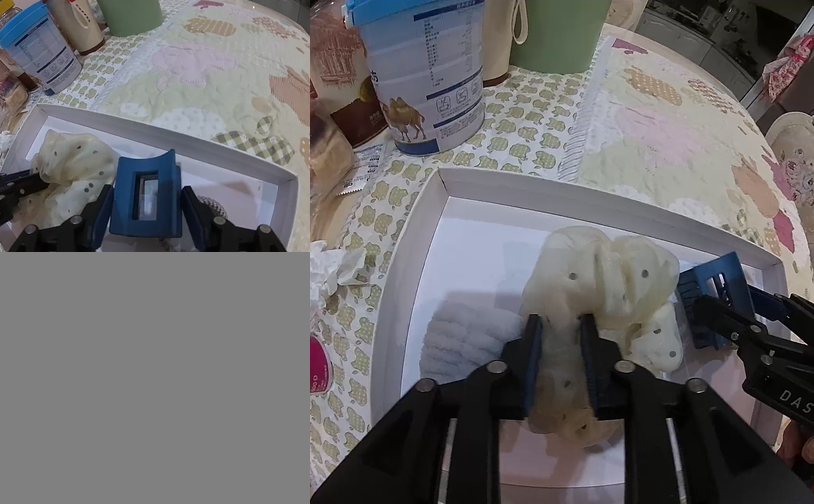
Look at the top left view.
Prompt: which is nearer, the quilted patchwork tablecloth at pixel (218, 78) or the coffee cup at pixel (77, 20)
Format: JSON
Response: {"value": "quilted patchwork tablecloth"}

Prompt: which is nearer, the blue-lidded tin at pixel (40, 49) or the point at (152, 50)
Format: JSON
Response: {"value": "blue-lidded tin at pixel (40, 49)"}

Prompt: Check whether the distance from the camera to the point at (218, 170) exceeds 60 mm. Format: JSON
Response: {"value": true}

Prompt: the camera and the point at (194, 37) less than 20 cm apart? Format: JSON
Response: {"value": false}

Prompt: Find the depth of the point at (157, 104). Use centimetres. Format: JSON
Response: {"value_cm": 18.8}

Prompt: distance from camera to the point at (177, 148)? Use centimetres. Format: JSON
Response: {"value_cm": 14.4}

